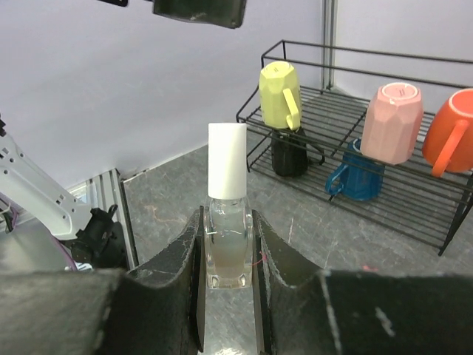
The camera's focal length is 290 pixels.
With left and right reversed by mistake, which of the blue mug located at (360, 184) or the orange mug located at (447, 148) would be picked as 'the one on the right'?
The blue mug

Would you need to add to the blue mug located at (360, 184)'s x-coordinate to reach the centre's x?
No

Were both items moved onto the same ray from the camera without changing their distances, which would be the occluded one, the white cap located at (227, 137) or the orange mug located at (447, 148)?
The orange mug

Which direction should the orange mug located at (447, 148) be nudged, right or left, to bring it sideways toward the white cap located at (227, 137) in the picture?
Left

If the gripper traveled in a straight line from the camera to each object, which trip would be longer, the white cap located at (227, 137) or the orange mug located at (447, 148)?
The orange mug

